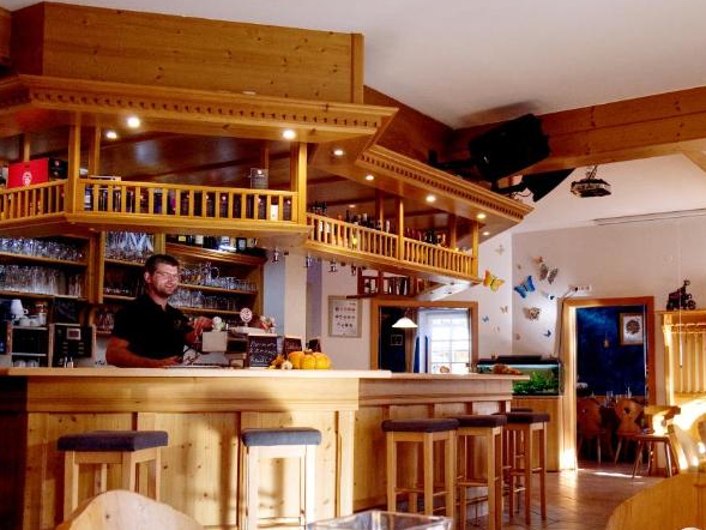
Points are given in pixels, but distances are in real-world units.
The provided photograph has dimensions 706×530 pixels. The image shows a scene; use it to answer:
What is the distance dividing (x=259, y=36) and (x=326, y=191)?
100 inches

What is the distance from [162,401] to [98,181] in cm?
150

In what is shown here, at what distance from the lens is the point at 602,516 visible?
6.77 metres

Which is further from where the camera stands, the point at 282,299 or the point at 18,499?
the point at 282,299

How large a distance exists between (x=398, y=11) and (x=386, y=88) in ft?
4.52

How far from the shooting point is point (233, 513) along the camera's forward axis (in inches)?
189

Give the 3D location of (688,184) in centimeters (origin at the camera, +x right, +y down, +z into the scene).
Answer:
(381, -93, 952)

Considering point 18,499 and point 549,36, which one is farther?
point 549,36

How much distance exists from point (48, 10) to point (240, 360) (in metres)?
2.56

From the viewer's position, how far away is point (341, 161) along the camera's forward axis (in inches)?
248

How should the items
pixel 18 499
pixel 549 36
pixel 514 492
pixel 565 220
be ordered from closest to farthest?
pixel 18 499
pixel 549 36
pixel 514 492
pixel 565 220

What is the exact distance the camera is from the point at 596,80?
6.35 metres

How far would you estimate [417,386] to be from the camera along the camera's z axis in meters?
5.99

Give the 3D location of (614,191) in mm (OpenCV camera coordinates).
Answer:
(3086, -876, 9988)

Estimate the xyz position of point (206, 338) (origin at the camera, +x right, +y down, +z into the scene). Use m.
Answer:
(-0.97, 0.50, 5.91)

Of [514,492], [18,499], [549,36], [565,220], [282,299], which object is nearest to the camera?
[18,499]

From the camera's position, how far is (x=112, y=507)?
142 cm

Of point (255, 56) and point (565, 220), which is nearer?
point (255, 56)

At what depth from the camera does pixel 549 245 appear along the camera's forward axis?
1261 centimetres

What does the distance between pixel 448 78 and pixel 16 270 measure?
151 inches

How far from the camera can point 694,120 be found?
21.0 feet

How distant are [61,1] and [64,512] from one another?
2969 mm

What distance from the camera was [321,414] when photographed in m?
5.04
